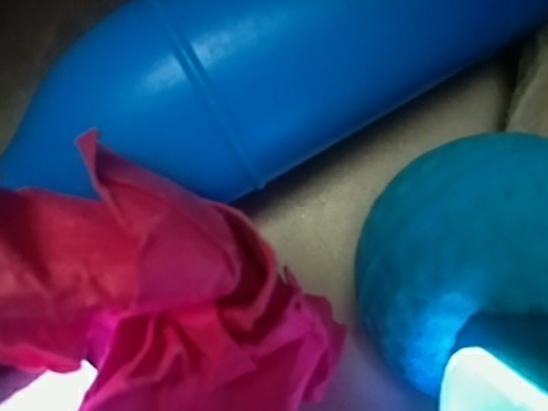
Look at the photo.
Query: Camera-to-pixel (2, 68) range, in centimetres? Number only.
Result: 8.1
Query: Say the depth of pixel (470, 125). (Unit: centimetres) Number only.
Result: 7.7
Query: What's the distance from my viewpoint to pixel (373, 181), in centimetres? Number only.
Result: 7.6
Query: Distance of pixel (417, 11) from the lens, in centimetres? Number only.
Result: 5.8
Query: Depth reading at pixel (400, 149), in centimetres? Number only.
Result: 7.7
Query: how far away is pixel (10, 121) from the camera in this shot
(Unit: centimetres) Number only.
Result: 8.0
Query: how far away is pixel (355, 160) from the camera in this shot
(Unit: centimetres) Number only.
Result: 7.7
